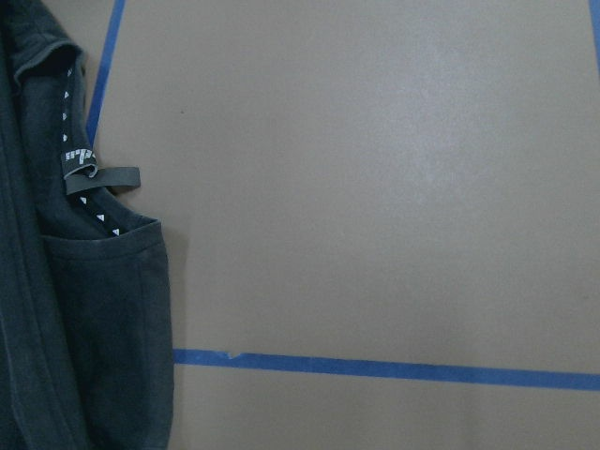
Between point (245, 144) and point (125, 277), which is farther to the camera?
point (245, 144)

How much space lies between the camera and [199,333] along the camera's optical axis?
294 mm

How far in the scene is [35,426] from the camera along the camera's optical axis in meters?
0.274

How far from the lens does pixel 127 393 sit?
0.905ft

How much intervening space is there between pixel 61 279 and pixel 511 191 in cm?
32.1

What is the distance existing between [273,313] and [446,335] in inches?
4.49

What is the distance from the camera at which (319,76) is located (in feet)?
1.135

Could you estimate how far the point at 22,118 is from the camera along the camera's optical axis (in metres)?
0.351

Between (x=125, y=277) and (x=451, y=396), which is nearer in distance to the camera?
(x=451, y=396)

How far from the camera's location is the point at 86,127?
1.157 ft

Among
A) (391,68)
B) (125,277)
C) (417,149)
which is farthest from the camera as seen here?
(391,68)

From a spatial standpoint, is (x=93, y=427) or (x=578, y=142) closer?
(x=93, y=427)

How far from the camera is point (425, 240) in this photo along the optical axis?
11.79 inches

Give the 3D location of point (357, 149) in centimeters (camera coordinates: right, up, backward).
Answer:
(4.2, 5.5, -32.4)

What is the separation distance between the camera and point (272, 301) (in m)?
0.296

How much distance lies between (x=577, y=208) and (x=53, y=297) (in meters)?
0.365

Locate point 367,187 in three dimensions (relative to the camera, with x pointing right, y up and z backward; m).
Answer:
(0.048, 0.026, -0.315)

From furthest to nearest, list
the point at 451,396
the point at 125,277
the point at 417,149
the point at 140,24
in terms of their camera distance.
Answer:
1. the point at 140,24
2. the point at 417,149
3. the point at 125,277
4. the point at 451,396

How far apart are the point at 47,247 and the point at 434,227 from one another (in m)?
0.277

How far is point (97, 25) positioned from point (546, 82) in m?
0.377

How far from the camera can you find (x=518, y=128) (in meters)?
0.318

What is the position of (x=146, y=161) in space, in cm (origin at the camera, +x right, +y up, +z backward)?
(-12.0, 4.8, -33.7)

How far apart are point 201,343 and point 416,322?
14.4cm
